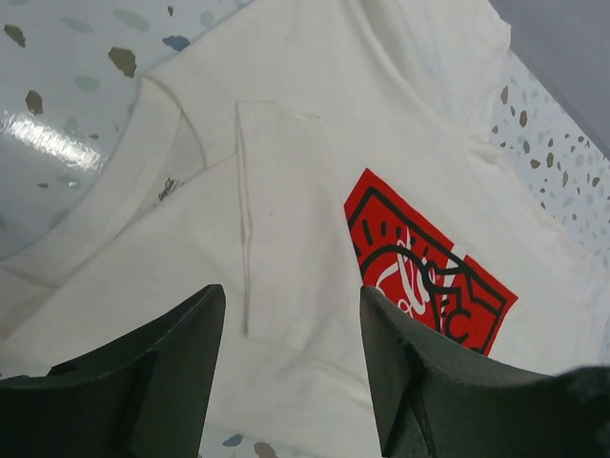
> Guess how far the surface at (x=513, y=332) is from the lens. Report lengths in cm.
44 centimetres
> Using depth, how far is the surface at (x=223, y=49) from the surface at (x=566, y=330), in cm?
54 centimetres
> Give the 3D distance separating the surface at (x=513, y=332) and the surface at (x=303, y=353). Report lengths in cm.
28 centimetres
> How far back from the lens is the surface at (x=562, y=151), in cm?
47 centimetres
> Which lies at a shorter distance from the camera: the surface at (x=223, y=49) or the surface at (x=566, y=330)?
The surface at (x=223, y=49)
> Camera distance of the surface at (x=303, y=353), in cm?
31 centimetres
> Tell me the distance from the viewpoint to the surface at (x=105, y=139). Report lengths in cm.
24 centimetres
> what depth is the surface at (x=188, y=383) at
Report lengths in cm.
10 centimetres
